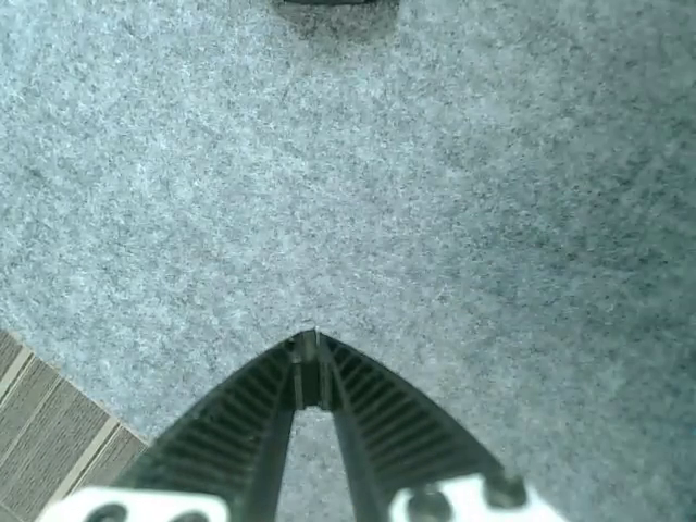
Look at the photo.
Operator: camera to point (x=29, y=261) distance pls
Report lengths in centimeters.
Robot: Roughly 24.3cm from the viewpoint.
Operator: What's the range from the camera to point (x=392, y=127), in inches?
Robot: Point (x=392, y=127) sits about 8.3in away.
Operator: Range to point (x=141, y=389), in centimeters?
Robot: The depth is 24.4cm.
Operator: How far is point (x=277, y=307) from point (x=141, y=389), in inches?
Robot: I get 3.2in.
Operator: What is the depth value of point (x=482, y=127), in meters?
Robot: Approximately 0.207m.
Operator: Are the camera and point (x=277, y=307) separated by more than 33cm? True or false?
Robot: false
